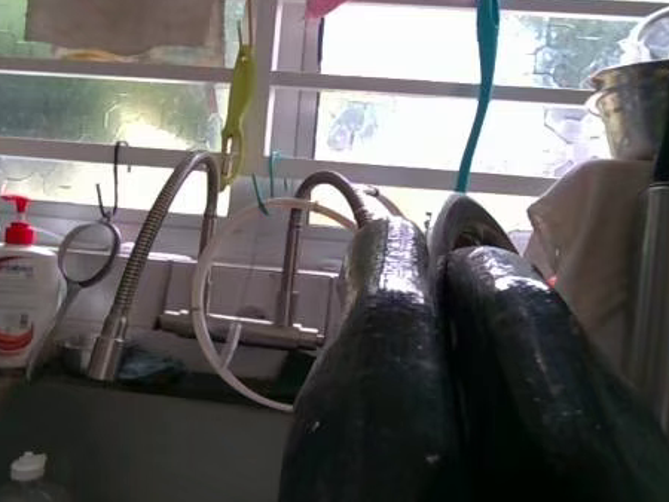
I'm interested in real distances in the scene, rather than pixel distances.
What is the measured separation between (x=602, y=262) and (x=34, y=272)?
580 mm

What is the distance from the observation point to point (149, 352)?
685 mm

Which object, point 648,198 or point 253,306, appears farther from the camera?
point 253,306

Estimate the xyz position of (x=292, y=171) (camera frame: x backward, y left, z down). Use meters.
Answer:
(-0.686, 0.048, -0.091)

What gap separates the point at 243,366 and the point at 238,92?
0.308 meters

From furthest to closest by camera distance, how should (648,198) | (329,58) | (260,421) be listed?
(329,58) → (260,421) → (648,198)

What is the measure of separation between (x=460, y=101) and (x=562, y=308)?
2.189ft

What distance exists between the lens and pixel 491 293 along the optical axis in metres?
0.070

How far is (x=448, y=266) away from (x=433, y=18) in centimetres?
68.7

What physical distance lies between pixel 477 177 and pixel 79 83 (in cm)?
52.0

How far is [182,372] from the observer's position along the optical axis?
666mm

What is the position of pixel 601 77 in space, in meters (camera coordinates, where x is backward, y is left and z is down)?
(-0.554, -0.252, -0.164)

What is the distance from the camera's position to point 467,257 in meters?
0.083

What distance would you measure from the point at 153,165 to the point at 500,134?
0.413 m

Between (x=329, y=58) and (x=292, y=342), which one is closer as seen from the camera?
(x=292, y=342)

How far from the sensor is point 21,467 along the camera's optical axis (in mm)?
577

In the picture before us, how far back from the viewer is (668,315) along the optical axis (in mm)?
407

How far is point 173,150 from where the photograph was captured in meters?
0.723

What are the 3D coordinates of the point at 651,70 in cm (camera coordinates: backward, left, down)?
(-49.3, -26.8, -15.3)

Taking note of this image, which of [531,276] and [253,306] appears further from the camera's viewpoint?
[253,306]

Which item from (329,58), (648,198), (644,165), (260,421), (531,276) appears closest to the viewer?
(531,276)

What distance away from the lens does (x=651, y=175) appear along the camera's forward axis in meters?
0.462

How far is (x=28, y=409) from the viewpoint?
654 mm
